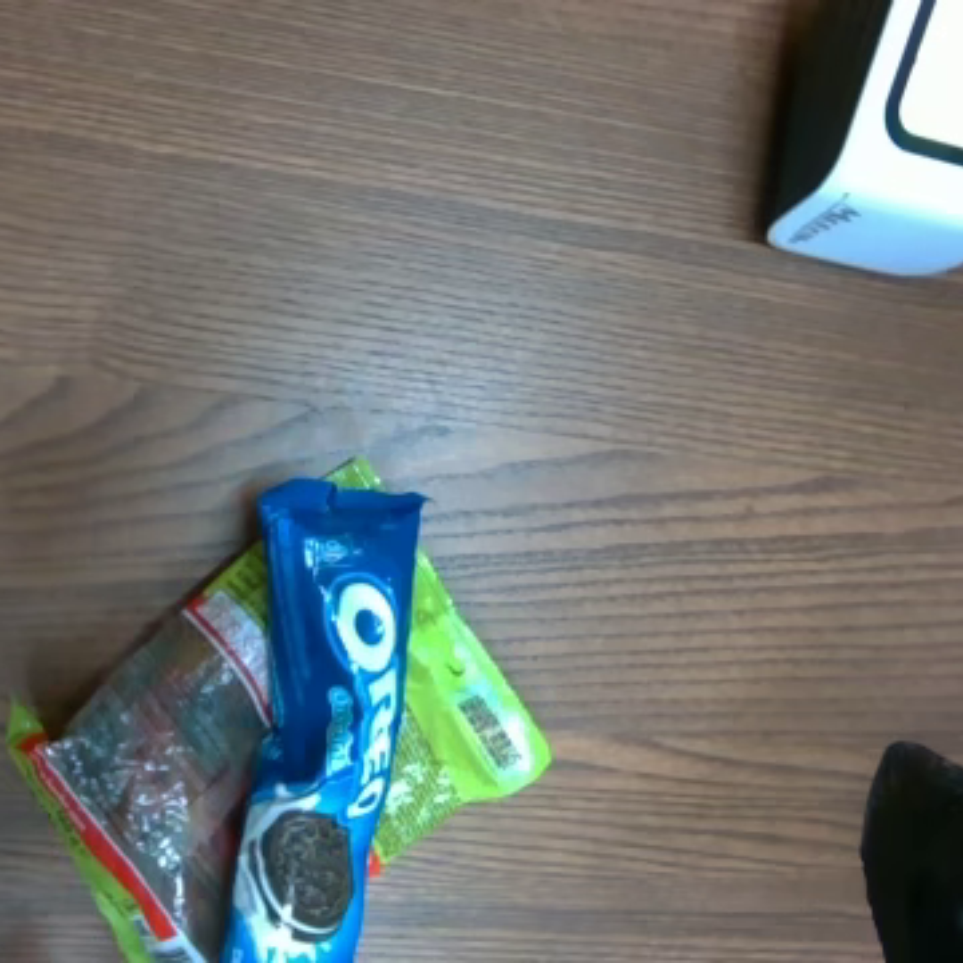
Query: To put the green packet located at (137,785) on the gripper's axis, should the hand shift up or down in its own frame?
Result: Move down.
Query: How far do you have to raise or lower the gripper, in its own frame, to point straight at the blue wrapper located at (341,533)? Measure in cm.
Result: Shift 6.9cm down.
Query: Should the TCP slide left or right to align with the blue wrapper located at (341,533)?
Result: It's left for the blue wrapper located at (341,533).
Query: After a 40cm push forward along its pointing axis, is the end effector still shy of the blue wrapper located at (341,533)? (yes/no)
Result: No
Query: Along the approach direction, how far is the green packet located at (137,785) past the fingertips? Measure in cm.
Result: 14.7cm along the approach axis.
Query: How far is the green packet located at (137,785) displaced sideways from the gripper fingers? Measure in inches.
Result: I'd say 3.4in left.
